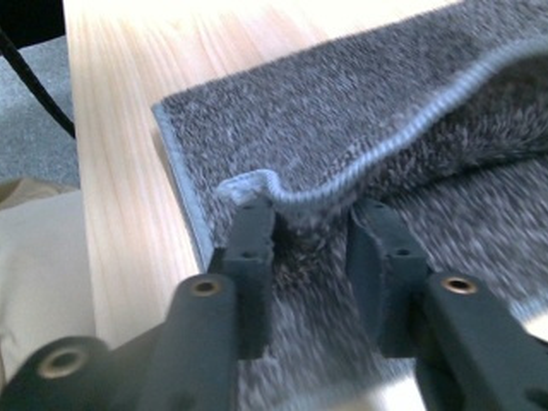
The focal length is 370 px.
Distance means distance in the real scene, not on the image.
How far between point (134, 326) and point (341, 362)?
0.073 metres

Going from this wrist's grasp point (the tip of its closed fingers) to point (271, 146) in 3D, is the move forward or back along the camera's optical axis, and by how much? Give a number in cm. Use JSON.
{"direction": "forward", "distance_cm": 4.4}

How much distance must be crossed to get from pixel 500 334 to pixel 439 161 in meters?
0.088

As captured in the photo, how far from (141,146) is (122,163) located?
1.3cm

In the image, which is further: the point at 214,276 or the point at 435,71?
the point at 435,71

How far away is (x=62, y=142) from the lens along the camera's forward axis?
4.011 ft

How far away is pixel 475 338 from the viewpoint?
0.055 metres

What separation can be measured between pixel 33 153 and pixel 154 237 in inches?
51.65

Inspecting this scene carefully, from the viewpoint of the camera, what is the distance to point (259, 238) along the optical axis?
0.084 m

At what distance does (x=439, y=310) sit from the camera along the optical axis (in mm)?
63

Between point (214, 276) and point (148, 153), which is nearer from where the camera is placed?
point (214, 276)

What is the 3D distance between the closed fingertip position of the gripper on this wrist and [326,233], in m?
0.010

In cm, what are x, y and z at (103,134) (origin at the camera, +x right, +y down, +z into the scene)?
(-8.9, -3.7, 19.4)

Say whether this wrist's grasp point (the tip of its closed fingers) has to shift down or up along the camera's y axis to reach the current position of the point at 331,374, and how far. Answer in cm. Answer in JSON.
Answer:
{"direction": "down", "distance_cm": 4.4}

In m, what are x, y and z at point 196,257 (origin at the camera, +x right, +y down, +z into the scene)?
(-0.030, 0.020, 0.145)

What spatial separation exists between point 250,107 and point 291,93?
0.067ft

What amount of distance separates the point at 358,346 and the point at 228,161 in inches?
3.39

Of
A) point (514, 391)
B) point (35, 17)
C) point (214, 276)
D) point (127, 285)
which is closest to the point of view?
point (514, 391)

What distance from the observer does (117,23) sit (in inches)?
10.04

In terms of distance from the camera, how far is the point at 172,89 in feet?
0.675

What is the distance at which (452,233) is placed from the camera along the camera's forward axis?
13.4 centimetres

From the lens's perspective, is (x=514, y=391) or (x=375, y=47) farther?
(x=375, y=47)

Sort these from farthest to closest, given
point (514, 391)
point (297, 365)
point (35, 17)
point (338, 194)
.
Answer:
1. point (35, 17)
2. point (297, 365)
3. point (338, 194)
4. point (514, 391)

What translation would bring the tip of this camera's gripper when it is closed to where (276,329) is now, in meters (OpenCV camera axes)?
(-0.009, 0.033, 0.013)

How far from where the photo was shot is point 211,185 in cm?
14.8

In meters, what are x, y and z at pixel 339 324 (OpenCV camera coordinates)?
(0.022, 0.040, 0.123)

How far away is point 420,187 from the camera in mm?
138
